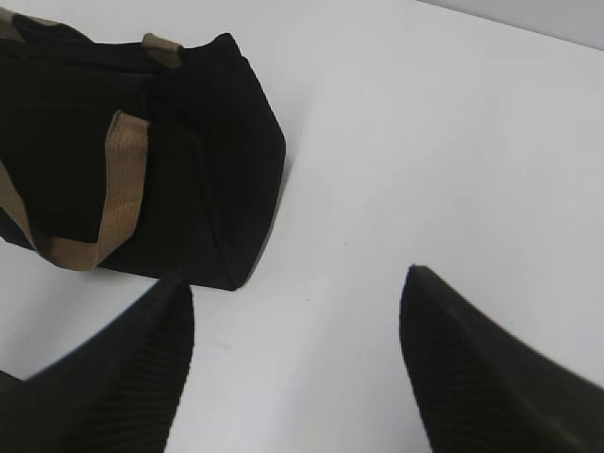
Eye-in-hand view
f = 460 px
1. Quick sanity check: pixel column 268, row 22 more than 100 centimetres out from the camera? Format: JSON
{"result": false}
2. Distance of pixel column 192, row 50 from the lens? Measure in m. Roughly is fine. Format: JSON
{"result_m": 0.31}
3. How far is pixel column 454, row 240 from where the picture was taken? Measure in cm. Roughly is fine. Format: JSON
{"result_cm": 44}
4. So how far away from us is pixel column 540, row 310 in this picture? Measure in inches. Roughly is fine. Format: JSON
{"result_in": 16}
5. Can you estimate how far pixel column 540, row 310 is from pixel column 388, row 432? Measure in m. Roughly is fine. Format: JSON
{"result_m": 0.17}
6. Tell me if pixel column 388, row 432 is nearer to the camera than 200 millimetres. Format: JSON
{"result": false}
